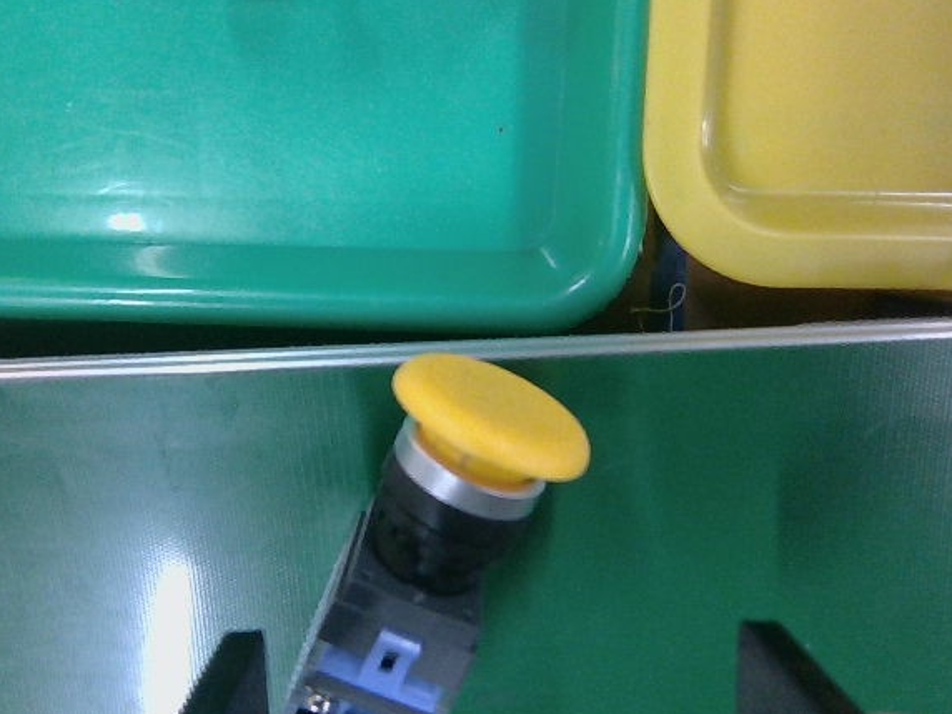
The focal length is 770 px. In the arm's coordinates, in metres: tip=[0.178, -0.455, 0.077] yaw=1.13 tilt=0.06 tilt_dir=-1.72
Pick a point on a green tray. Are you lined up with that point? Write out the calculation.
Green tray: pixel (366, 147)
Spot straight below the gripper: (495, 607)
Gap right in the image ≈ -0.035 m
Gap up in the image ≈ 0.112 m
Image right, in the arm's axes = (cos(yaw), sin(yaw)) = (cos(1.13), sin(1.13)) = (0.427, 0.904)
Image up, in the arm's axes = (-sin(yaw), cos(yaw)) = (-0.904, 0.427)
Move = gap right × image right + gap up × image up = -0.035 × (0.427, 0.904) + 0.112 × (-0.904, 0.427) = (-0.116, 0.016) m
Goal = tip + move = (0.178, -0.455) + (-0.116, 0.016) = (0.062, -0.439) m
Length of the move = √((-0.116)² + 0.016²) = 0.117 m
Lined up (within 0.02 m)? 0.117 ≥ 0.02, so no
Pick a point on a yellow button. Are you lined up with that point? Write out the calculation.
Yellow button: pixel (490, 423)
Spot straight below the gripper: (495, 607)
Gap right in the image ≈ -0.001 m
Gap up in the image ≈ 0.048 m
Image right, in the arm's axes = (cos(yaw), sin(yaw)) = (cos(1.13), sin(1.13)) = (0.427, 0.904)
Image up, in the arm's axes = (-sin(yaw), cos(yaw)) = (-0.904, 0.427)
Move = gap right × image right + gap up × image up = -0.001 × (0.427, 0.904) + 0.048 × (-0.904, 0.427) = (-0.044, 0.020) m
Goal = tip + move = (0.178, -0.455) + (-0.044, 0.020) = (0.134, -0.435) m
Length of the move = √((-0.044)² + 0.020²) = 0.048 m
Lined up (within 0.02 m)? 0.048 ≥ 0.02, so no
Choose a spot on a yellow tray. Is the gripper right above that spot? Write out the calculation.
Yellow tray: pixel (808, 122)
Spot straight below the gripper: (495, 607)
Gap right in the image ≈ 0.089 m
Gap up in the image ≈ 0.115 m
Image right, in the arm's axes = (cos(yaw), sin(yaw)) = (cos(1.13), sin(1.13)) = (0.427, 0.904)
Image up, in the arm's axes = (-sin(yaw), cos(yaw)) = (-0.904, 0.427)
Move = gap right × image right + gap up × image up = 0.089 × (0.427, 0.904) + 0.115 × (-0.904, 0.427) = (-0.066, 0.130) m
Goal = tip + move = (0.178, -0.455) + (-0.066, 0.130) = (0.112, -0.325) m
Length of the move = √((-0.066)² + 0.130²) = 0.146 m
Lined up (within 0.02 m)? 0.146 ≥ 0.02, so no
